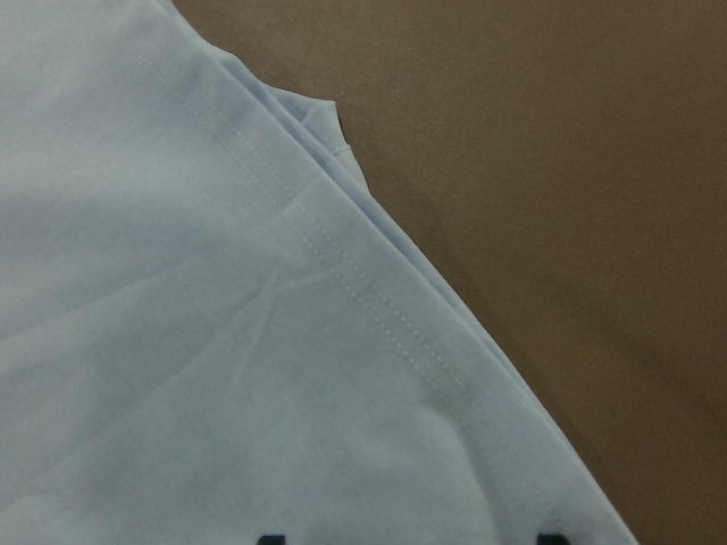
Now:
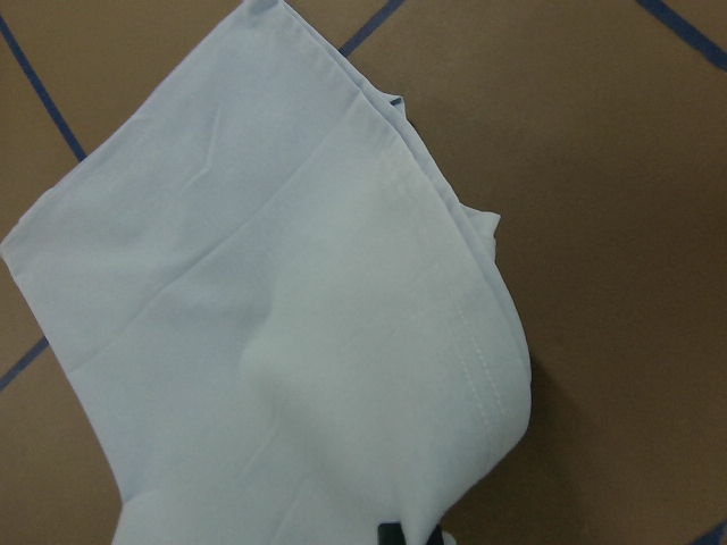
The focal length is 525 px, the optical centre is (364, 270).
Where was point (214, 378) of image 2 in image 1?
out of view
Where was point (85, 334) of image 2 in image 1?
out of view
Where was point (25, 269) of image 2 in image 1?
out of view
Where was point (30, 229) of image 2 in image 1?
out of view
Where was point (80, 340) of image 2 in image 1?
out of view
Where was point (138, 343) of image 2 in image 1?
out of view
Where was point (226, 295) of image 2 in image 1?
out of view
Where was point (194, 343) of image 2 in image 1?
out of view
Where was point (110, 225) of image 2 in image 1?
out of view
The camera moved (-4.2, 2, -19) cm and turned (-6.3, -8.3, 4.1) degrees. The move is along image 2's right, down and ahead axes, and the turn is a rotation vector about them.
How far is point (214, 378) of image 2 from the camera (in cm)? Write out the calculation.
In image 1: out of view, so can't triangulate
Estimated depth ≈ 38.5 cm
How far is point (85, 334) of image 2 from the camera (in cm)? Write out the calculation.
In image 1: out of view, so can't triangulate
Estimated depth ≈ 43.6 cm
